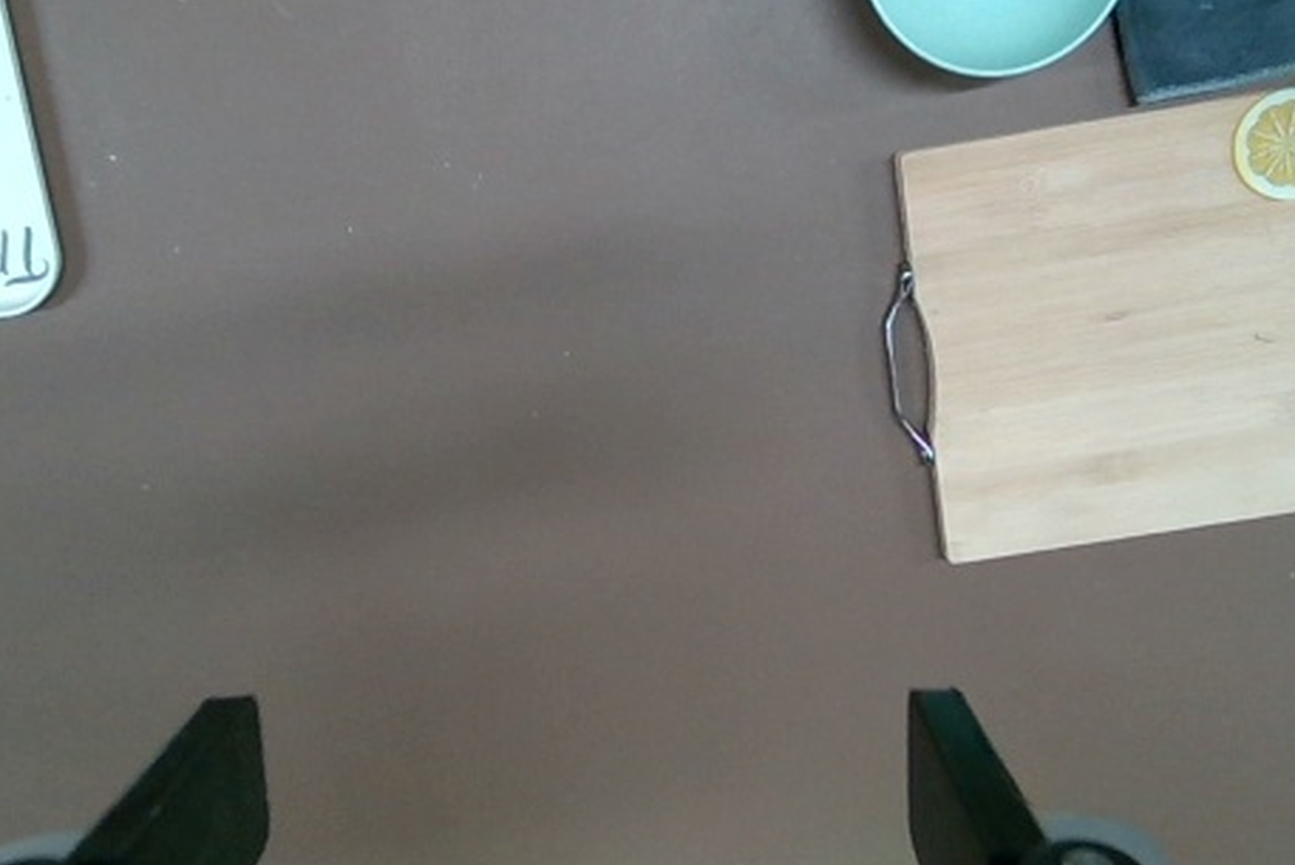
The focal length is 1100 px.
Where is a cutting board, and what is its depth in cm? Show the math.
Position in the image: (1143, 327)
Opposite edges: (1195, 105), (1256, 517)
Size in the image = √((1256 - 1195)² + (517 - 105)²) = 416 px
Real size ≈ 23.6 cm
Depth = focal length · real size / size in the image = 1100 · 23.6 / 416 = 62.4 cm
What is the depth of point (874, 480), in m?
0.62
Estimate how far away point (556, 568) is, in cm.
63.8
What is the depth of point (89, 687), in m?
0.66
